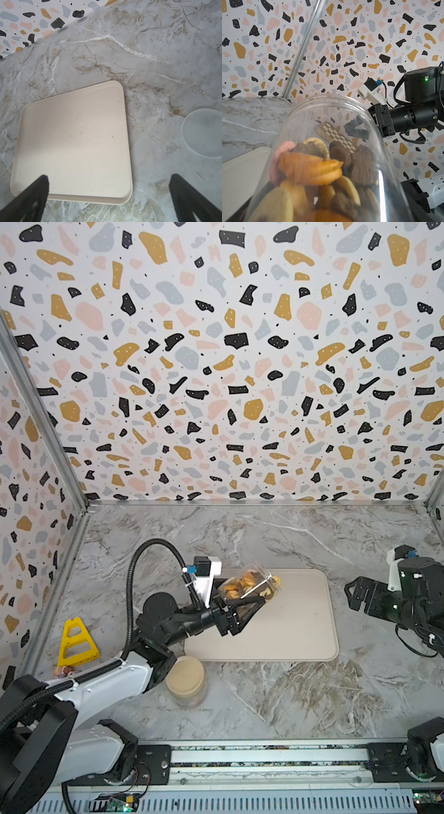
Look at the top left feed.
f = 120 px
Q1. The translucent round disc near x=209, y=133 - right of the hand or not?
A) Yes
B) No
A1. A) Yes

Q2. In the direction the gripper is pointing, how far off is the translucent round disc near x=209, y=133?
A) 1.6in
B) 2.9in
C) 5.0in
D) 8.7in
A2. C) 5.0in

